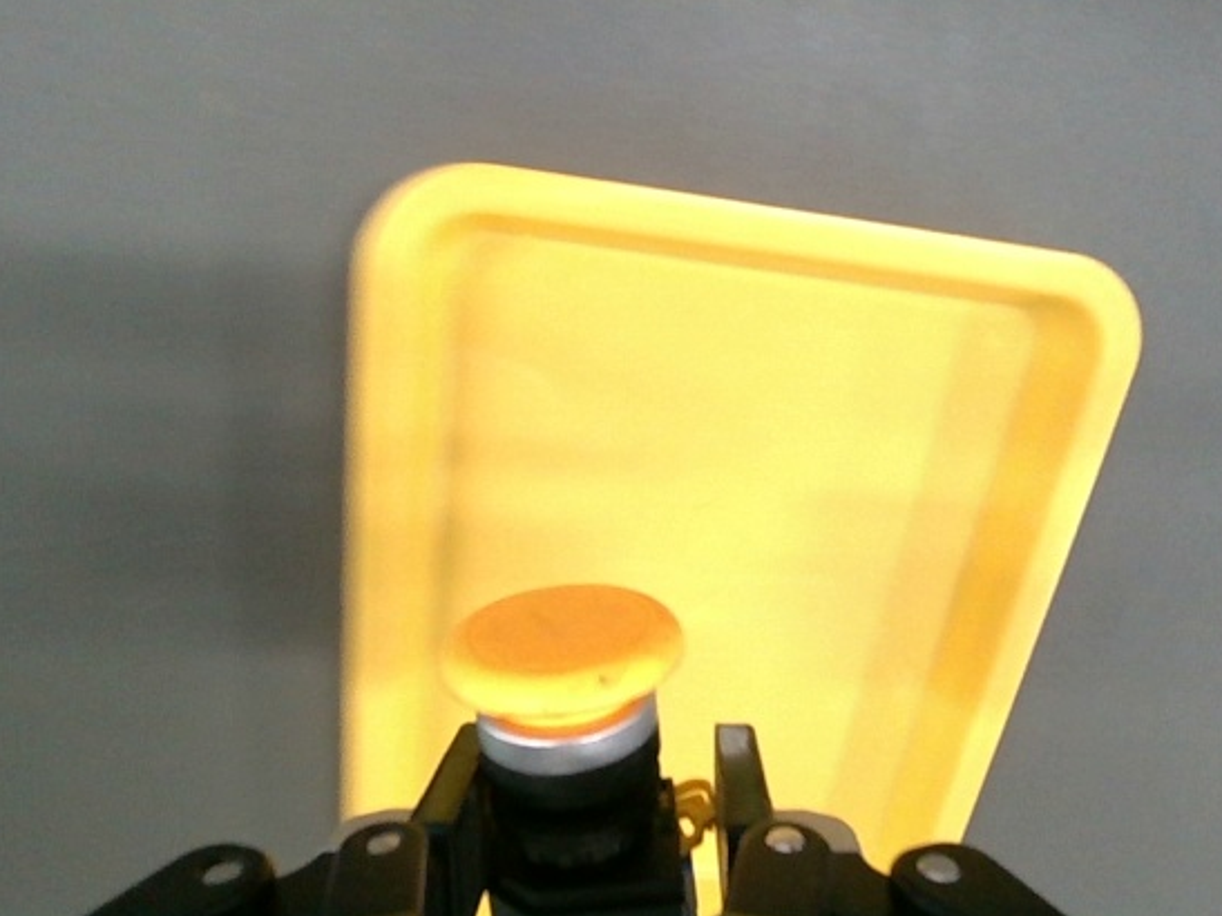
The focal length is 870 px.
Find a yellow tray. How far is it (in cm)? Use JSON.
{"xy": [820, 432], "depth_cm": 33.2}
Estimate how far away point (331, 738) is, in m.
0.367
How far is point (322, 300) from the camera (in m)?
0.297
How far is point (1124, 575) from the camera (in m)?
0.376
